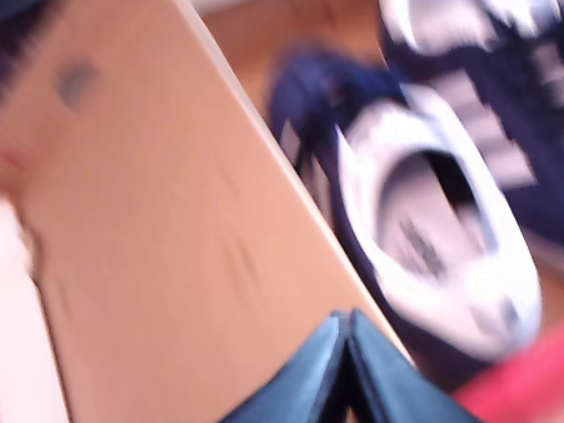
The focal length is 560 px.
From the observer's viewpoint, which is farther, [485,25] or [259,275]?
[485,25]

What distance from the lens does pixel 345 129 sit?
0.998ft

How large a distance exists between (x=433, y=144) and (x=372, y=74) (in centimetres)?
7.1

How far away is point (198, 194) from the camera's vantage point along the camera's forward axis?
0.976ft

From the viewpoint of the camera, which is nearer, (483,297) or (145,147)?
(483,297)

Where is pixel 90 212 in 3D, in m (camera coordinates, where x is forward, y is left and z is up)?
(0.368, 0.119, 0.000)

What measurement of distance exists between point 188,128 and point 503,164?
176 mm

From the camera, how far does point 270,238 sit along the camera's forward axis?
0.26 m

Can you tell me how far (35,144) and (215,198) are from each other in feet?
0.67

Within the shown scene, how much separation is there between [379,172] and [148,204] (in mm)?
134

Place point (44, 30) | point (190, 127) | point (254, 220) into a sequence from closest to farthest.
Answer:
1. point (254, 220)
2. point (190, 127)
3. point (44, 30)

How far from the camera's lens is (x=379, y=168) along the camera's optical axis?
0.28m

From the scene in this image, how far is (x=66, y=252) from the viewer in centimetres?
37.8

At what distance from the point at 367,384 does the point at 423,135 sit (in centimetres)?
20.6

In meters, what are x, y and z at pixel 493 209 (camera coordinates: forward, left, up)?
(0.266, -0.102, 0.001)

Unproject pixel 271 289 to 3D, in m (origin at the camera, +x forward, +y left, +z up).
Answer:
(0.249, 0.004, -0.034)

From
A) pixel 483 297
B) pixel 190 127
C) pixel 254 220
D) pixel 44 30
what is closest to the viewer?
pixel 483 297

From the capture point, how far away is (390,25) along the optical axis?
371 mm

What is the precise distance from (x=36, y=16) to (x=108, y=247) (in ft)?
0.59

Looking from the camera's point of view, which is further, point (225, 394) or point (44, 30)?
point (44, 30)

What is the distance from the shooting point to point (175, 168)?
0.32m

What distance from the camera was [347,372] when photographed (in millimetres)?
114

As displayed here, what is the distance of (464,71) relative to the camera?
32.2cm
